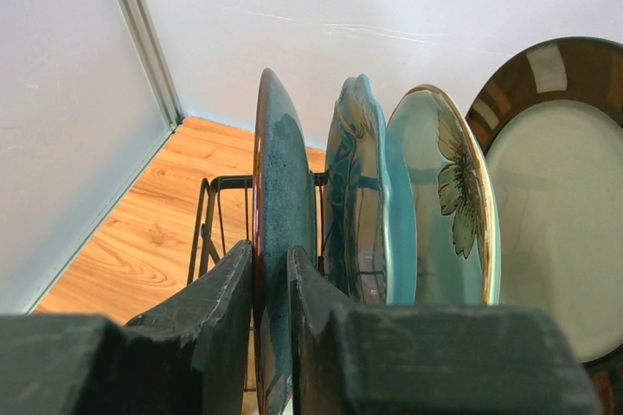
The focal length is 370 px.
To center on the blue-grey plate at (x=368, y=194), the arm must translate right.
